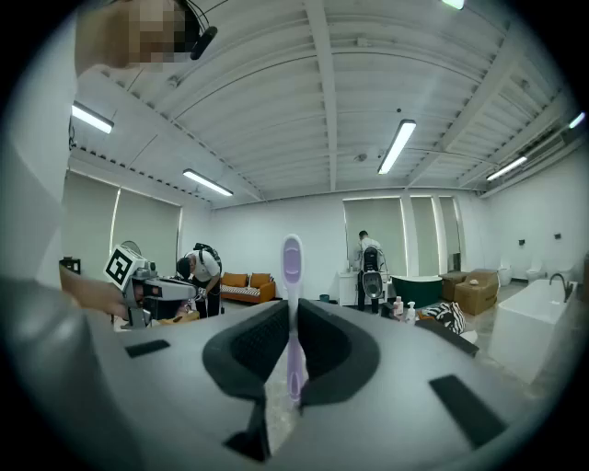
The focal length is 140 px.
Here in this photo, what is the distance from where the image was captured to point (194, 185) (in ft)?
9.251

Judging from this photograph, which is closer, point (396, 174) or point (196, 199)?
point (396, 174)

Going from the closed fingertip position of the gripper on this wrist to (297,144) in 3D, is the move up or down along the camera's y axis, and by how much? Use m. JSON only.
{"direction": "up", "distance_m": 1.383}

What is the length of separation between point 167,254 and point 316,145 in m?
4.111

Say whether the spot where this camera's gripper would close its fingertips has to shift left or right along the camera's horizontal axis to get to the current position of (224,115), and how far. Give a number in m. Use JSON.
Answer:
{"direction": "left", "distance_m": 0.816}

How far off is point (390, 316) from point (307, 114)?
2.059m

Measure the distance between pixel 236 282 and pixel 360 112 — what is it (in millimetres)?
4066

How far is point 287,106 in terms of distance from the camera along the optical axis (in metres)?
1.211

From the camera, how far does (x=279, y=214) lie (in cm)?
355.3

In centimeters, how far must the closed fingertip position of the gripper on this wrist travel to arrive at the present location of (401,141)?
208.7

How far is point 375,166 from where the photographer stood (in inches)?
91.52

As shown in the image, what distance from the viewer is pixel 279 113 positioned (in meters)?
1.307

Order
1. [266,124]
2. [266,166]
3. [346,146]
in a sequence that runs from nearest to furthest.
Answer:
[266,124]
[346,146]
[266,166]

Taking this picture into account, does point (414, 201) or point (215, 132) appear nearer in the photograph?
point (215, 132)

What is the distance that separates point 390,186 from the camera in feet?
8.988

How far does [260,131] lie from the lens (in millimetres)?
1559

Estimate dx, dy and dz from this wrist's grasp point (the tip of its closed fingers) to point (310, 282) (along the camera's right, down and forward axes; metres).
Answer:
(0.393, 1.101, 3.042)

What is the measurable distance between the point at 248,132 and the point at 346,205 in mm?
2626

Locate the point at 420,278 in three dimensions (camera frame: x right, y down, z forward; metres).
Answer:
(2.692, 0.949, 2.285)

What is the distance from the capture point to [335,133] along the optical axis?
146.0cm

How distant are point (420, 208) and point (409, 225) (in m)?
0.638

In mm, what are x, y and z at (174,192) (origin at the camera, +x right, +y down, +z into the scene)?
(-3084, -1064, 2837)

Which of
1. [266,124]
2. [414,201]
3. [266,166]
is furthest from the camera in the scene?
[414,201]

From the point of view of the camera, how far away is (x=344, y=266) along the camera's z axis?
304.5cm

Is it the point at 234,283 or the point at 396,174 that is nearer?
the point at 396,174

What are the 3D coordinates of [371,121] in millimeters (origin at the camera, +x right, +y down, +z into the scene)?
(982, -1430, 1343)

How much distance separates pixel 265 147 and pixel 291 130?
20.17 inches
